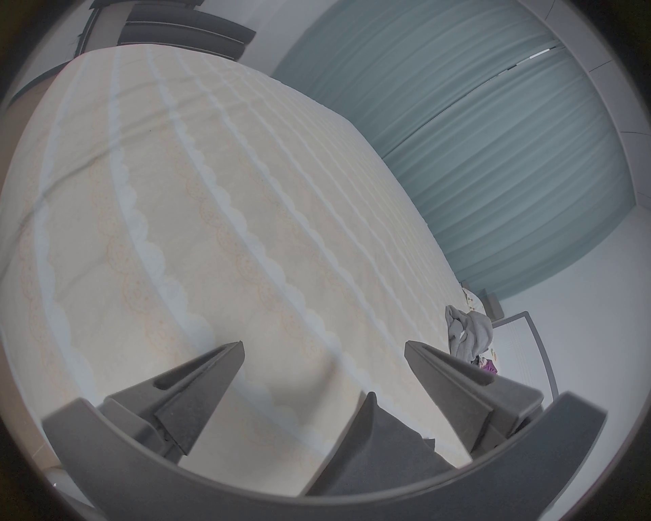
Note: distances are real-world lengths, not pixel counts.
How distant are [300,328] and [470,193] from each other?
5.255ft

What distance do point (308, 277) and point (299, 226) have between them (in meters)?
0.06

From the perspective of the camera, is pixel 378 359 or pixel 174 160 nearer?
pixel 174 160

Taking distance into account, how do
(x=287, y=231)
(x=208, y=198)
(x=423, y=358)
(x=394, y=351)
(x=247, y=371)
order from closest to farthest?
(x=423, y=358), (x=247, y=371), (x=208, y=198), (x=287, y=231), (x=394, y=351)

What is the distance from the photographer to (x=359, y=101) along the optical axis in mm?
1164

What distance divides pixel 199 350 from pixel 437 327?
0.47 metres

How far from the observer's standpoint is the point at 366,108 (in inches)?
46.01

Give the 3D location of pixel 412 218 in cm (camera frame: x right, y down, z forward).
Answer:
(39.1, -18.7, 72.9)

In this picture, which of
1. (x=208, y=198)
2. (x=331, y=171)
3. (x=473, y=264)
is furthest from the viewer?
(x=473, y=264)

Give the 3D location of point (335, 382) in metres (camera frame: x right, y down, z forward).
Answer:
(0.009, 0.109, 0.139)

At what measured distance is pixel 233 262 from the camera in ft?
0.42

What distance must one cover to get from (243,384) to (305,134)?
43.9 centimetres

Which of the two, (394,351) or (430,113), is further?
(430,113)

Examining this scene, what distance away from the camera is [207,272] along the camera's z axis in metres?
0.11

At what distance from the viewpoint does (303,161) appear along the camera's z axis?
0.28m

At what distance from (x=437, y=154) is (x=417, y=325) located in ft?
4.64

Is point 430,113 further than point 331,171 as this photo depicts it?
Yes

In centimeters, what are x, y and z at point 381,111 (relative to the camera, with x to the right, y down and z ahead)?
(46.5, -121.3, 112.6)

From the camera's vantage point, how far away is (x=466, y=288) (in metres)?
1.34

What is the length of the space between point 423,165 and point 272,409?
160.7 cm

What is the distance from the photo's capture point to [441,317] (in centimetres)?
42.9

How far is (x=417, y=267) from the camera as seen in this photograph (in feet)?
1.46

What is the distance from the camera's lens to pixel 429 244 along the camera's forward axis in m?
0.78
